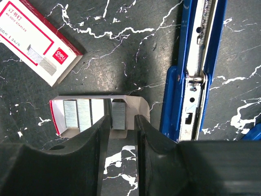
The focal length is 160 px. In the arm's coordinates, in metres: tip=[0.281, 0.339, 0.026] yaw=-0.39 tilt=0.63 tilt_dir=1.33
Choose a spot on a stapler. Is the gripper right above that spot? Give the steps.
Stapler: pixel (200, 60)
Going straight down, the gripper lands at: (122, 117)
Offset right in the image ~ 0.059 m
Offset up in the image ~ 0.053 m
Image right, in the arm's axes = (cos(yaw), sin(yaw)) = (cos(-0.39), sin(-0.39)) = (0.925, -0.380)
Image up, in the arm's axes = (-sin(yaw), cos(yaw)) = (0.380, 0.925)
Move = offset right * image right + offset up * image up = 0.059 * (0.925, -0.380) + 0.053 * (0.380, 0.925) = (0.075, 0.027) m
Target = tip + move = (0.281, 0.339) + (0.075, 0.027) = (0.356, 0.366) m
Distance to move = sqrt(0.075**2 + 0.027**2) = 0.080 m
Lined up (within 0.02 m)? 0.080 >= 0.02, so no
